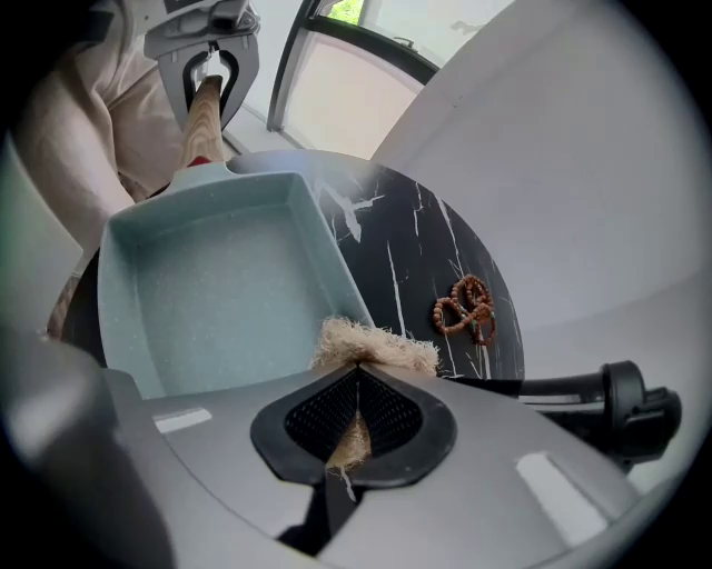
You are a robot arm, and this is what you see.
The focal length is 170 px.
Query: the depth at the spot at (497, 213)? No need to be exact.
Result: 43cm
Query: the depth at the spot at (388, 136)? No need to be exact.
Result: 44cm
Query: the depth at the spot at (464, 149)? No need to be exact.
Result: 36cm
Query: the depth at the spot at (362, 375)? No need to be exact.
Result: 10cm
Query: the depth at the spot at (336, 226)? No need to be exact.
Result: 17cm
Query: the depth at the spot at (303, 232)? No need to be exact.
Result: 14cm
